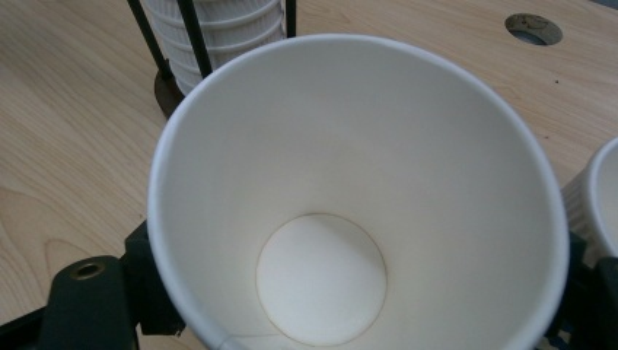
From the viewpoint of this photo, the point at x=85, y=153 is 20.5 cm away.
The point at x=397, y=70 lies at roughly 8.5 cm from the camera.
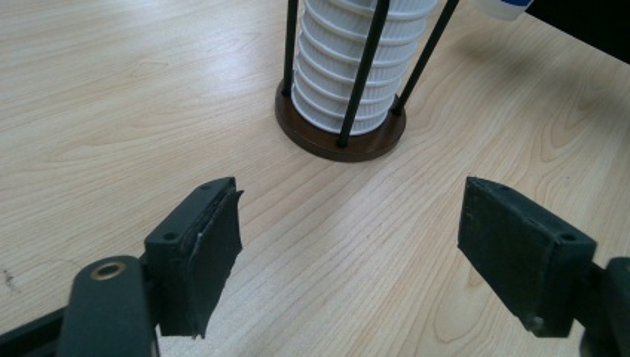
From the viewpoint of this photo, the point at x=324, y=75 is 20.5 cm away.
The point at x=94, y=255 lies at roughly 17.0 cm from the camera.
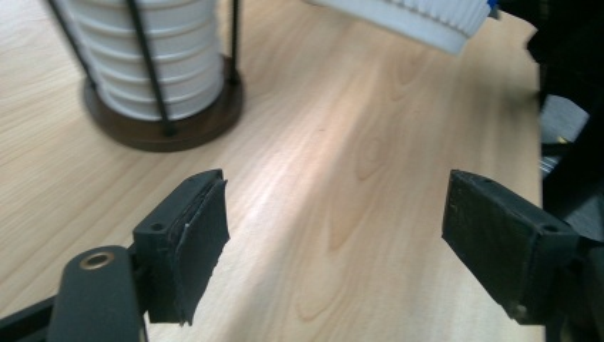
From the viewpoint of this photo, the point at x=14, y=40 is 22.9 cm away.
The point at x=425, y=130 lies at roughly 25.7 cm from the camera.
